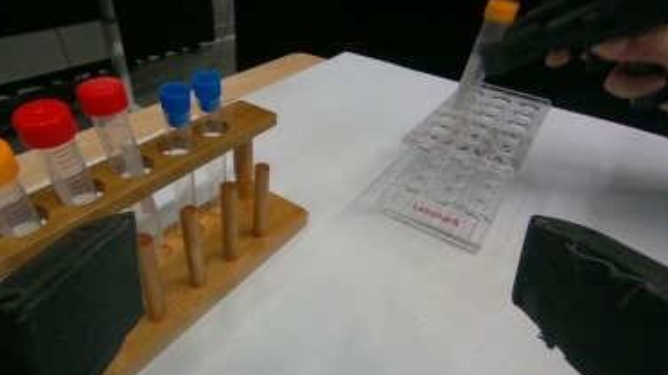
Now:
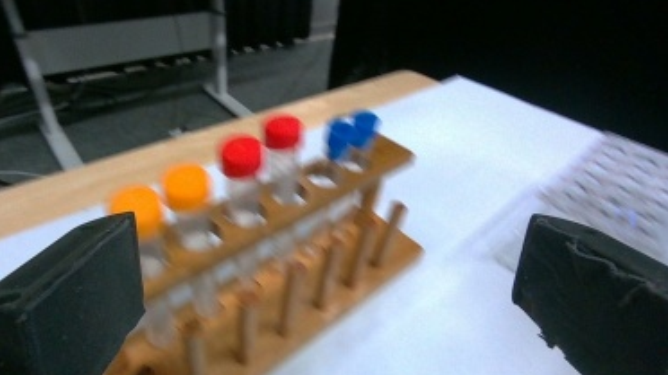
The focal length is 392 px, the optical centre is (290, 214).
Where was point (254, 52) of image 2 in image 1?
[160, 60]
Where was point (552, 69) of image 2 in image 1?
[436, 40]
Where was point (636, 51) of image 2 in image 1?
hidden
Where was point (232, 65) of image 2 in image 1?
[137, 74]
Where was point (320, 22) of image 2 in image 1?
[222, 24]
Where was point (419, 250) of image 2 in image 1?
[302, 213]
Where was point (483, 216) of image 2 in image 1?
[369, 173]
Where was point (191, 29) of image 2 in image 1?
[82, 40]
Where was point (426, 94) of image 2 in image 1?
[312, 70]
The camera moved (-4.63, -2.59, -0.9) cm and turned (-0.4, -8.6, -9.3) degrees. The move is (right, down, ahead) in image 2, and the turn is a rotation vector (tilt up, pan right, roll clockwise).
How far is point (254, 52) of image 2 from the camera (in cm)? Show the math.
In image 1: (160, 60)
Lens distortion: small
Without the rotation = (160, 60) rotated by (0.4, 8.6, 9.3) degrees = (248, 48)
Parallax in x = 248 - 254 = -6 px, too small to triangulate
Depth ≈ 246.8 cm
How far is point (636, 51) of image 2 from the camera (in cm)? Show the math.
In image 1: hidden, so can't triangulate
Depth ≈ 82.1 cm
